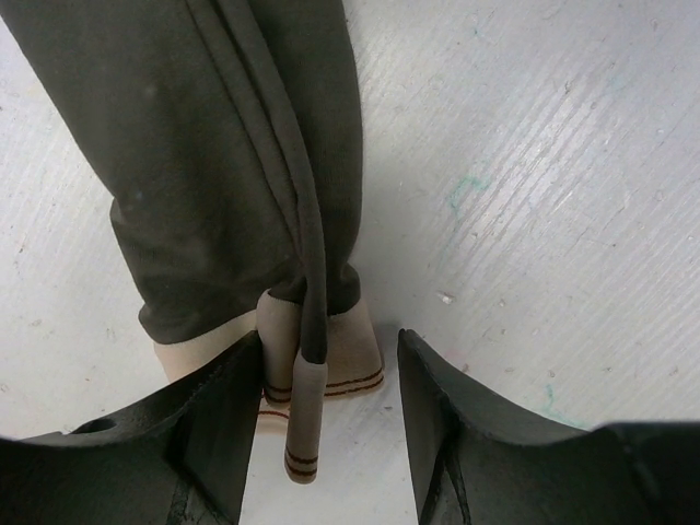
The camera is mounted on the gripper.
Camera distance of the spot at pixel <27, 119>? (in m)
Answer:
Around 0.144 meters.
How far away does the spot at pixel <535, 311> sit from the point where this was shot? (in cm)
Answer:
Maybe 15.2 centimeters.
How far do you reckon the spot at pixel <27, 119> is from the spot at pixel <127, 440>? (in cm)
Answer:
About 13.8 centimeters.
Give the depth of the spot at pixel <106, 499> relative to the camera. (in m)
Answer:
It's roughly 0.054 meters from the lens.
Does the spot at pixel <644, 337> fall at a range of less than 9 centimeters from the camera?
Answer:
No.
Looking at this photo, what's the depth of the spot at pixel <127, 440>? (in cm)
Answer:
It's 5.9 centimeters away.
